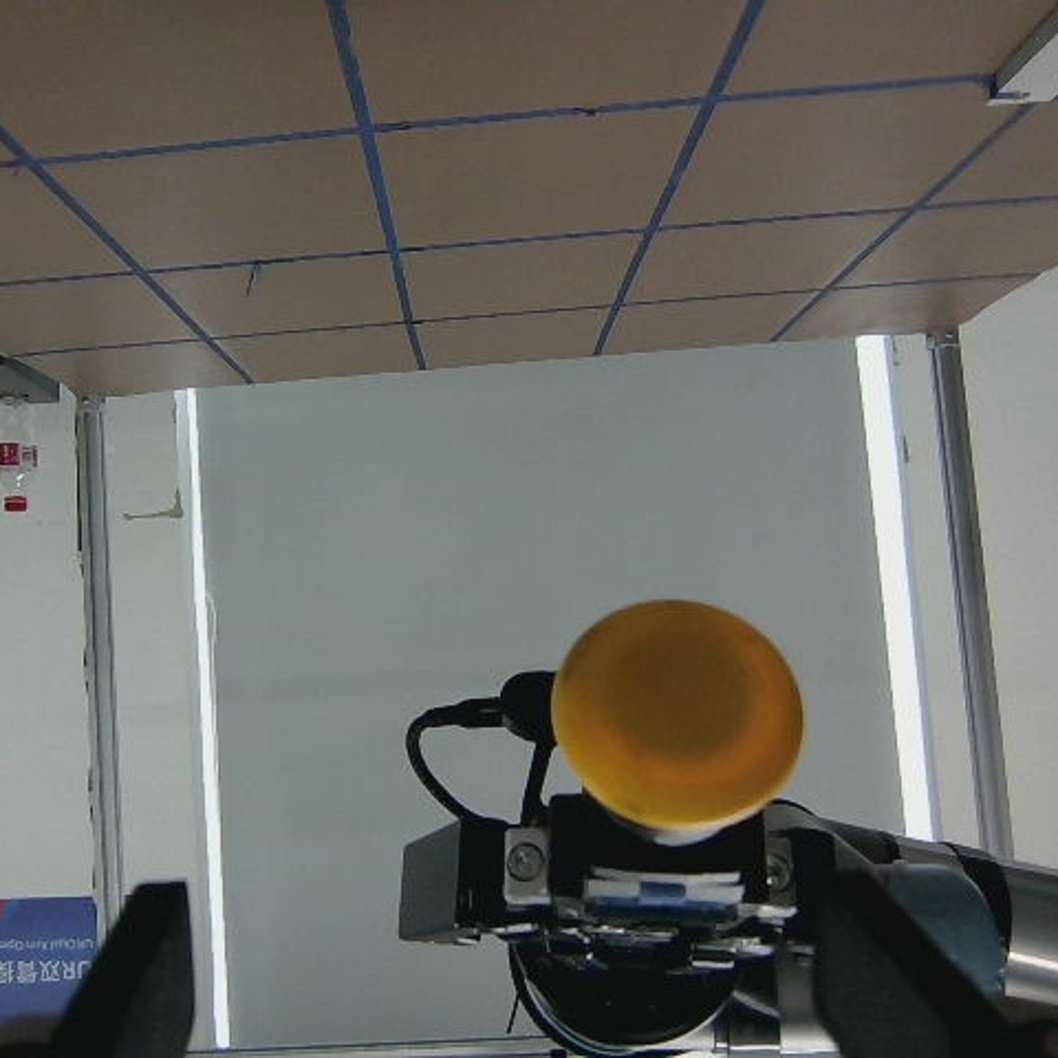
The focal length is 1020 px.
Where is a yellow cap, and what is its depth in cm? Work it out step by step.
Location: (677, 715)
Edge pixels: (554, 716), (801, 716)
Apparent size = 801 − 554 = 247 px
True size ≈ 4.0 cm
Depth = focal length × true size / apparent size = 1020 × 4.0 / 247 = 16.5 cm
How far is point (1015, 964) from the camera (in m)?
0.521
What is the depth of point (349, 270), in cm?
99.8
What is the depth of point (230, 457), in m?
2.666
